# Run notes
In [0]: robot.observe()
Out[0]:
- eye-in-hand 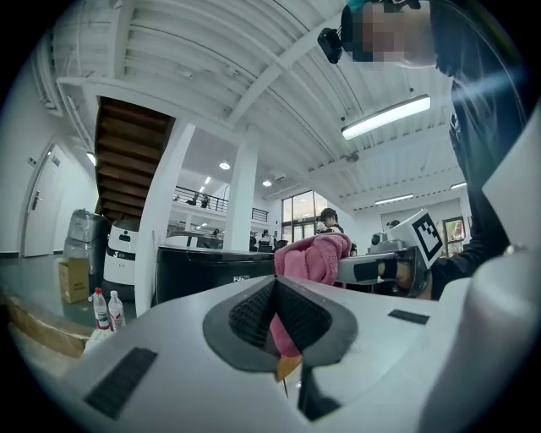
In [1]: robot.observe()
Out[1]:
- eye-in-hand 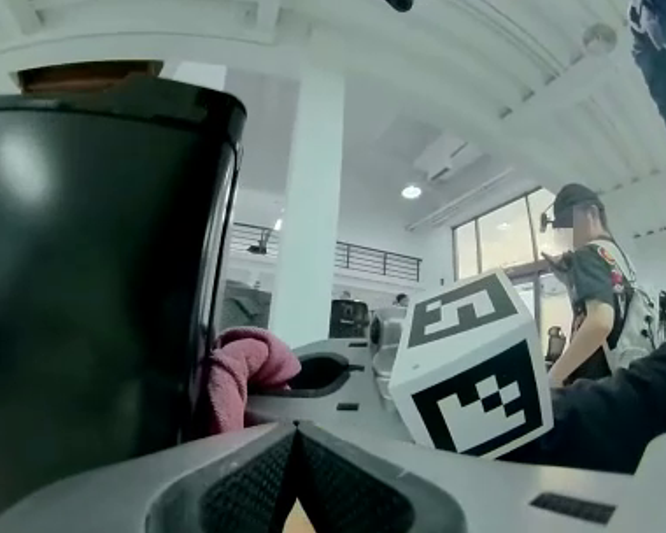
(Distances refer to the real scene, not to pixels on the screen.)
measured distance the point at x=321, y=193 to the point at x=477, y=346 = 1.09 m
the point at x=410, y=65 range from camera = 1.64 m
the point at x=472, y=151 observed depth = 5.45 m
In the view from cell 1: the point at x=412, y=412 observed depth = 0.10 m
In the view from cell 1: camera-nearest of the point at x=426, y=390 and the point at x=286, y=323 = The point at x=426, y=390
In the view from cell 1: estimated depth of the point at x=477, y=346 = 0.10 m
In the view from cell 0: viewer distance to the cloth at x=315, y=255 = 0.13 m
